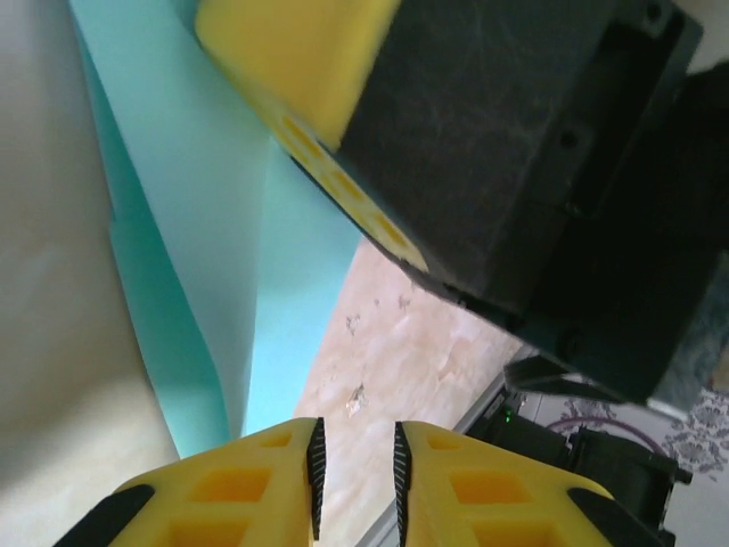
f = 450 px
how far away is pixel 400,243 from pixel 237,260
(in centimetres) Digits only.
4.5
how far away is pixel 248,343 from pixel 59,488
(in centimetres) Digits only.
5.1
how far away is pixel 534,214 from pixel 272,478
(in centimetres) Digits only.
6.1
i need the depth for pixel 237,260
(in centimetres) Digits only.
11.1
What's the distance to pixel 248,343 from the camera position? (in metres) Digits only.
0.123
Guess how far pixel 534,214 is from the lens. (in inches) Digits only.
3.1
